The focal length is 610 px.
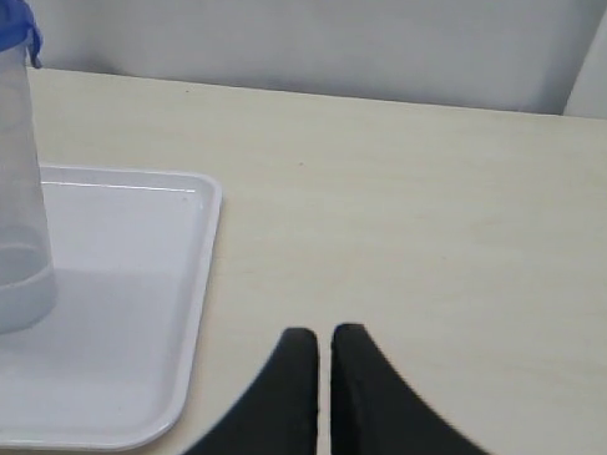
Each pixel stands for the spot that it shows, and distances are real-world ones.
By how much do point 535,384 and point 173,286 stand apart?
9.31 inches

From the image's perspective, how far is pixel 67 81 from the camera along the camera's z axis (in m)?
0.663

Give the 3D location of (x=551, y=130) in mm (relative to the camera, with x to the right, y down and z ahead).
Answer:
(264, -104, 660)

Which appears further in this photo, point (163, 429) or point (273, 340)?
point (273, 340)

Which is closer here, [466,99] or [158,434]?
[158,434]

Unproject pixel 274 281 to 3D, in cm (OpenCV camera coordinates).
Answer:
(-2.0, 3.7, 42.4)

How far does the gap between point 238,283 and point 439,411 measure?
155 mm

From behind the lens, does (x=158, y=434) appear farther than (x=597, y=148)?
No

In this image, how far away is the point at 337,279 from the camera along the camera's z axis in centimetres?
43.0

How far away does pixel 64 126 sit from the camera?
1.904ft

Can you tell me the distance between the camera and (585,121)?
2.244 ft

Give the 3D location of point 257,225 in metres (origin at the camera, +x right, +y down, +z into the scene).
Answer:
(-0.036, -0.002, 0.477)

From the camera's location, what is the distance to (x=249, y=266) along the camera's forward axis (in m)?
0.434

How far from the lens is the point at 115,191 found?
502mm

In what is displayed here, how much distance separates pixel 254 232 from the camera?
18.40 inches

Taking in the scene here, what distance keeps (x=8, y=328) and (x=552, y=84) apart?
58.0cm

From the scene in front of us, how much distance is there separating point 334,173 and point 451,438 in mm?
479

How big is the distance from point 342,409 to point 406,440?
0.023m

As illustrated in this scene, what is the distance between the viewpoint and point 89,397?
34.0cm

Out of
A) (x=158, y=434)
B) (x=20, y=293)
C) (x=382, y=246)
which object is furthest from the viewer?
(x=382, y=246)

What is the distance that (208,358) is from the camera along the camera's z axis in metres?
0.364

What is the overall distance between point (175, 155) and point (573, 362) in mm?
362

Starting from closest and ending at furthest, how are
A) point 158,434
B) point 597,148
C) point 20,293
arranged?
point 158,434, point 20,293, point 597,148
